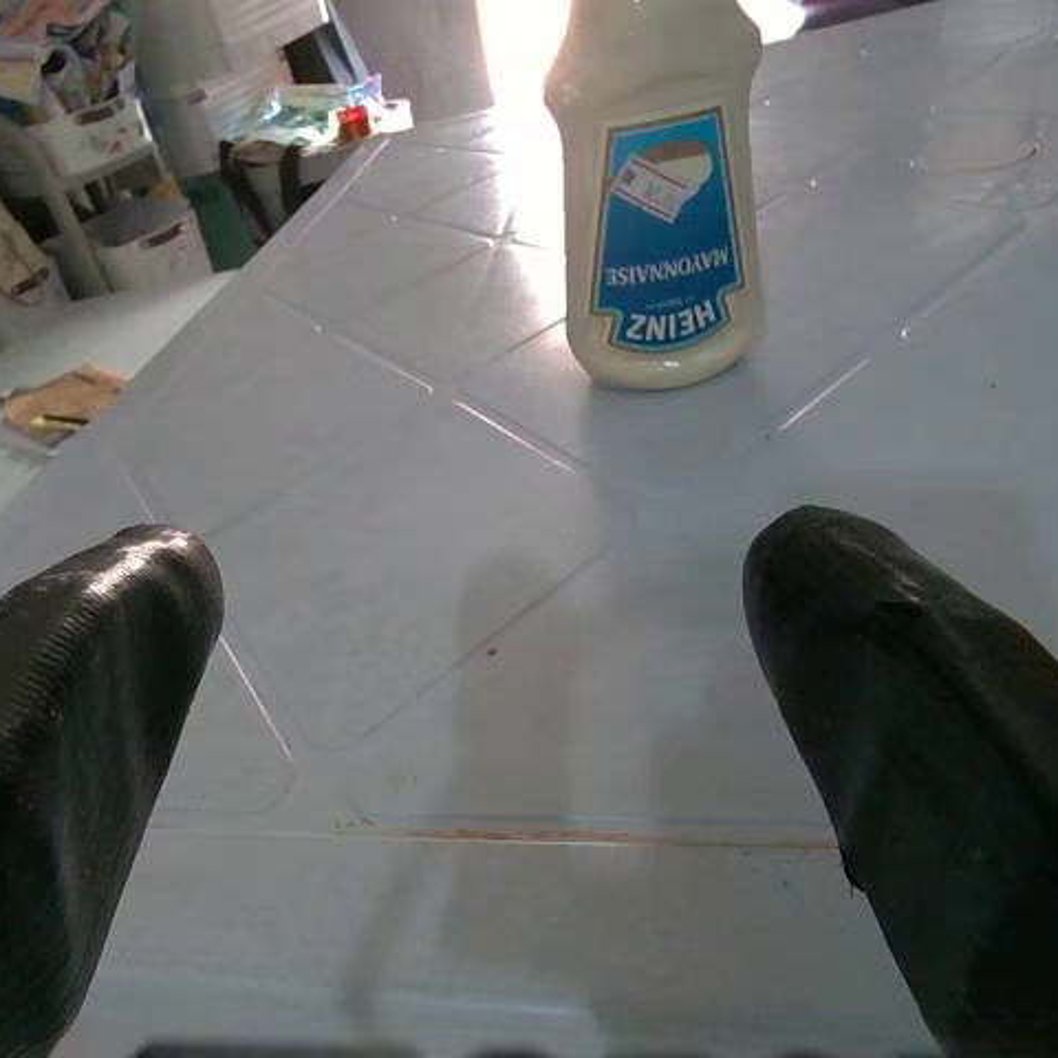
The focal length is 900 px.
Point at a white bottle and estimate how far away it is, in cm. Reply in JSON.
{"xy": [649, 82], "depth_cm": 23.9}
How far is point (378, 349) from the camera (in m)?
0.383
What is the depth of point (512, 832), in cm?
16.7
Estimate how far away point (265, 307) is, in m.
0.473
